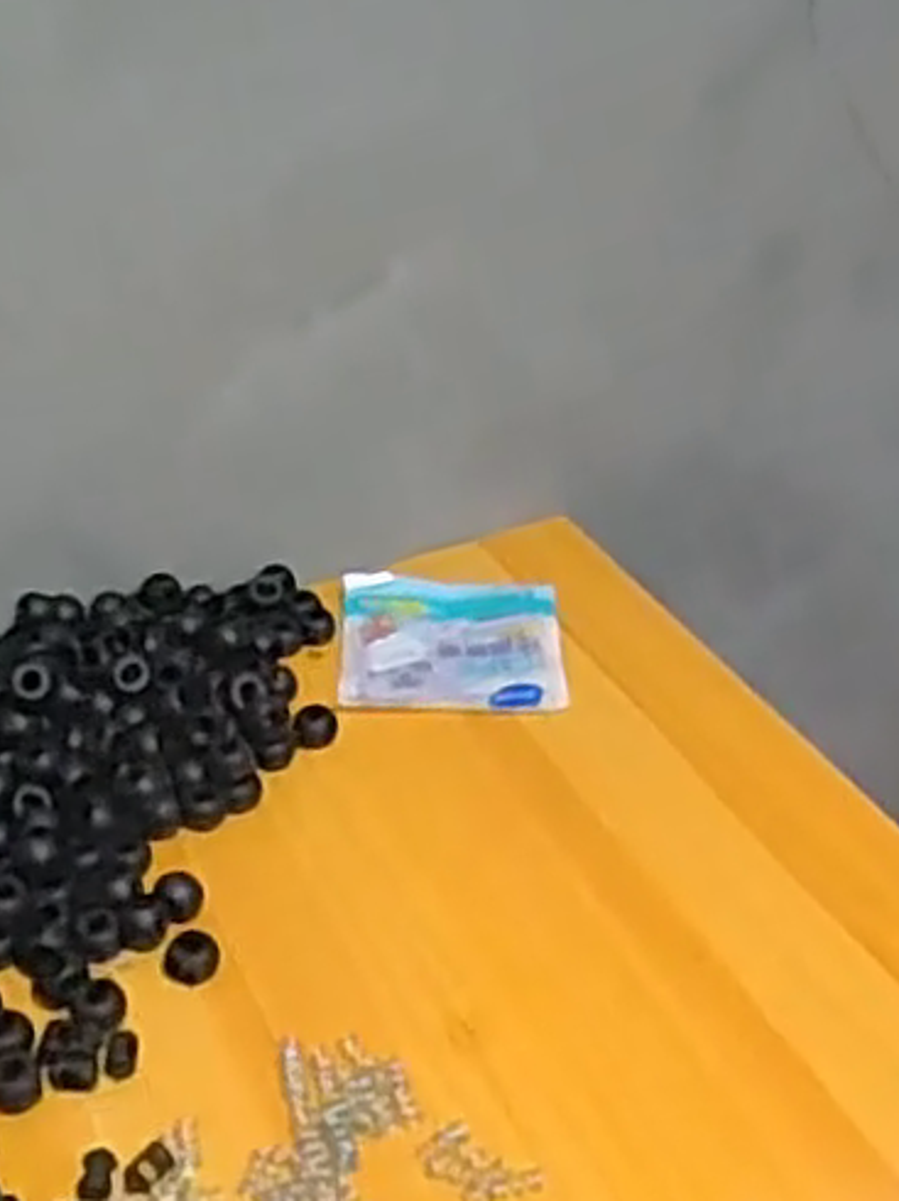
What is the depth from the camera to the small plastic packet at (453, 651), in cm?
68.5
